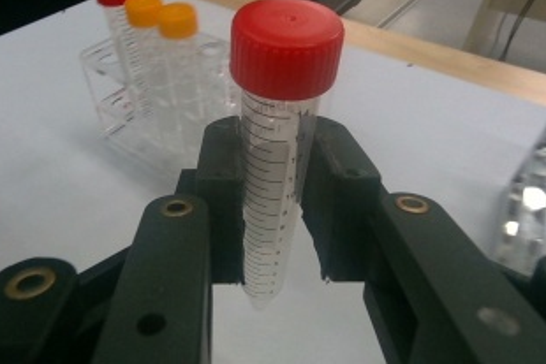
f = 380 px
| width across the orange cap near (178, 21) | 1.8cm |
